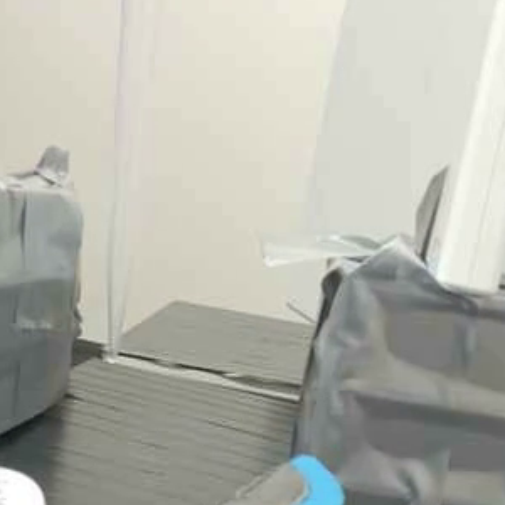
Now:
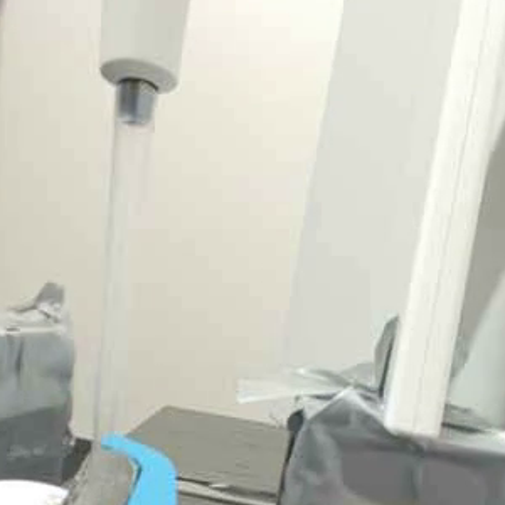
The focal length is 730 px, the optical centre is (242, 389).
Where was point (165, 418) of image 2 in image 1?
[176, 312]
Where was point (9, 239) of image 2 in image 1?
[6, 126]
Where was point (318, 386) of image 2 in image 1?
[353, 251]
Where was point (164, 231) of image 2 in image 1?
[170, 116]
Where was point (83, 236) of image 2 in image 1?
[84, 122]
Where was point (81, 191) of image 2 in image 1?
[81, 71]
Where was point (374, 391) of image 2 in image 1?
[417, 254]
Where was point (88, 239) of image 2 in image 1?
[90, 126]
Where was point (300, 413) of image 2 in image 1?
[336, 272]
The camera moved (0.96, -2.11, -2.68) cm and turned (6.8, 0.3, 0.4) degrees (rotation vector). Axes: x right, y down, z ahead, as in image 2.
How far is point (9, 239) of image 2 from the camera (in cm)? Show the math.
Match in image 1: (6, 126)
Lens distortion: small
Corrected for the turn = (6, 126) rotated by (-6.8, -0.3, -0.4) degrees = (8, 222)
Shift in y = 222 - 239 = -17 px
Pixels from centre = 222 - 389 = -167 px
Depth = (focal length * move down - pixels from centre * move ahead) / shift = (730 * (-2.11) - (-167) * (-2.68)) / (-17) = (-1540.3 - 447.56) / (-17) = -1987.86 / (-17) = 116.9 cm
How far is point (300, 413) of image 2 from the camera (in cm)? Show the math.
Match in image 1: (336, 272)
Lens distortion: small
Corrected for the turn = (336, 272) rotated by (-6.8, -0.3, -0.4) degrees = (331, 359)
Shift in y = 359 - 413 = -54 px
Pixels from centre = 359 - 389 = -30 px
Depth = (focal length * move down - pixels from centre * move ahead) / shift = (730 * (-2.11) - (-30) * (-2.68)) / (-54) = (-1540.3 - 80.4) / (-54) = -1620.7 / (-54) = 30.0 cm
